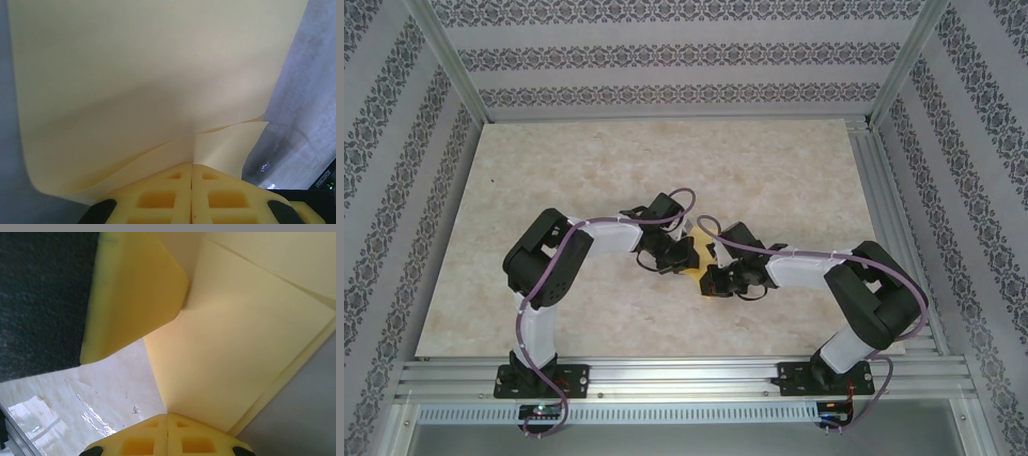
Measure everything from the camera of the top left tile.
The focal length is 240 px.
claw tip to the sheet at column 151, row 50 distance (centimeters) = 6
